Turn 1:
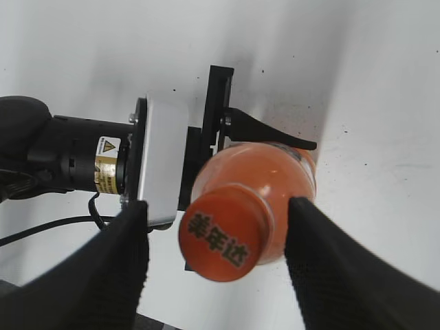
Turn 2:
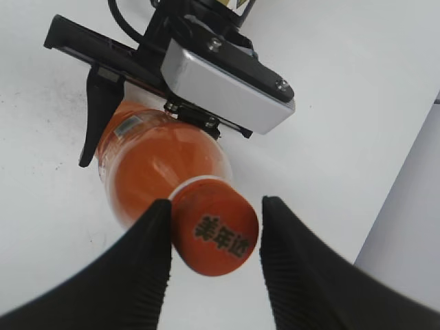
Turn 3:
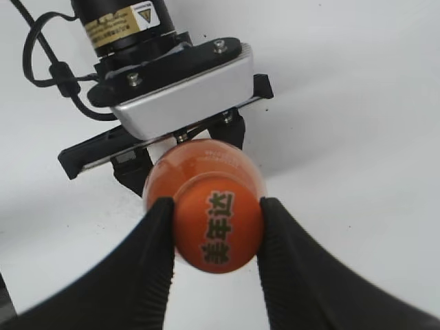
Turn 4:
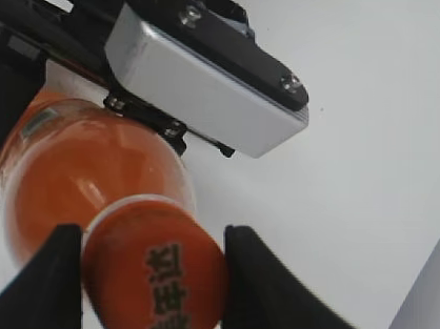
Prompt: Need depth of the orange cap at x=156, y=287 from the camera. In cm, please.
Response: I'd estimate 10.3cm.

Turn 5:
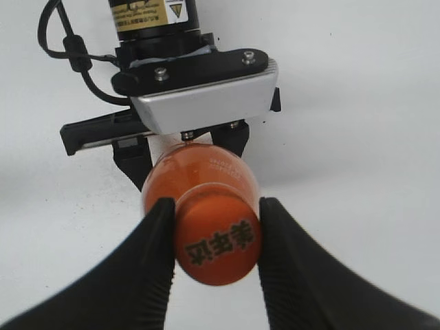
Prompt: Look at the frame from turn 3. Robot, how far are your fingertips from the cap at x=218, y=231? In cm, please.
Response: Around 2.1cm to the cap at x=218, y=231.

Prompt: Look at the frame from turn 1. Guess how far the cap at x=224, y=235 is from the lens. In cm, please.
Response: It's 10.5cm away.

